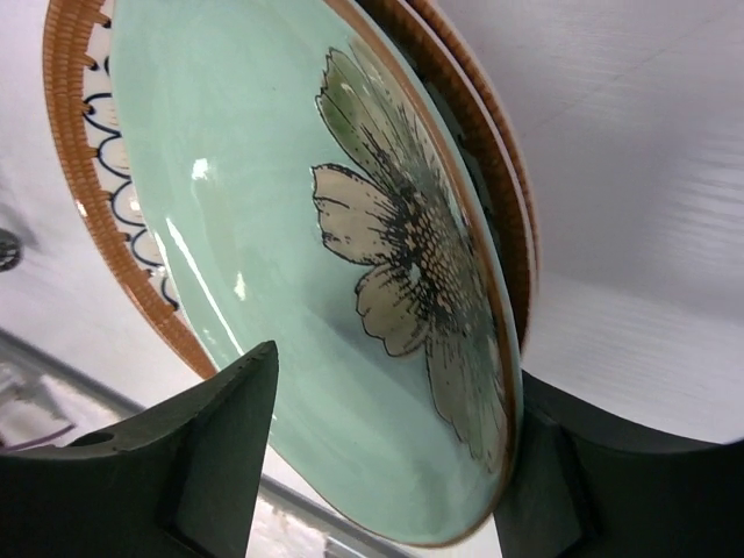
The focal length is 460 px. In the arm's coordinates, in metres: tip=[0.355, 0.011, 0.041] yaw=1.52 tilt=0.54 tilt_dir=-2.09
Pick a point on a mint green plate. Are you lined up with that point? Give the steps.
Mint green plate: at (393, 417)
Where the gripper would land: (371, 353)
Offset right in the image ≈ 0.014 m
Offset up in the image ≈ -0.013 m
Image right, in the arm's axes = (cos(yaw), sin(yaw)) = (cos(1.52), sin(1.52)) = (0.051, 0.999)
Image up, in the arm's axes = (-sin(yaw), cos(yaw)) = (-0.999, 0.051)
Move = offset right · image right + offset up · image up = 0.014 · (0.051, 0.999) + (-0.013) · (-0.999, 0.051) = (0.014, 0.013) m
New position = tip + move = (0.355, 0.011) + (0.014, 0.013) = (0.369, 0.024) m
Distance to move = √(0.014² + 0.013²) = 0.019 m
Lined up (within 0.02 m)? 0.019 < 0.02, so yes
